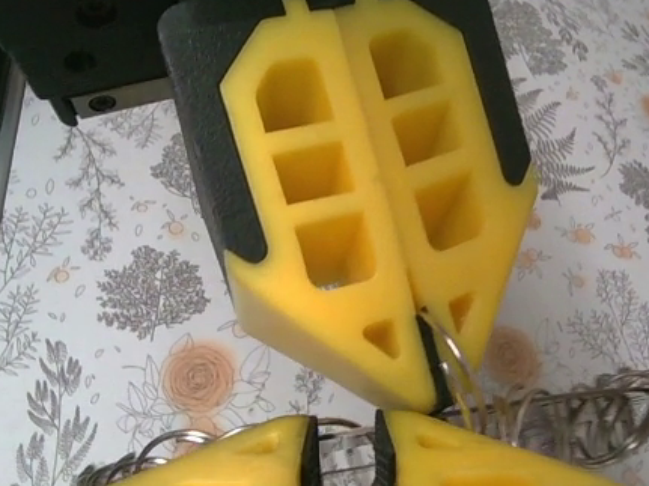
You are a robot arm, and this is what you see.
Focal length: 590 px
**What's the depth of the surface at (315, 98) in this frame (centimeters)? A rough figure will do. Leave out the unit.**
9

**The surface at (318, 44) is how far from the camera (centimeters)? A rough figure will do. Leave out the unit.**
9

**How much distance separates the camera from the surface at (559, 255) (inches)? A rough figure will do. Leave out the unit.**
17

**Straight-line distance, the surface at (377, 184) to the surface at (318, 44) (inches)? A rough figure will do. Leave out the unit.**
1

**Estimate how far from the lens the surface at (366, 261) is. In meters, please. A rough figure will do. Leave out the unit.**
0.09

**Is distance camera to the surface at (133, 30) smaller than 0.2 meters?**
Yes

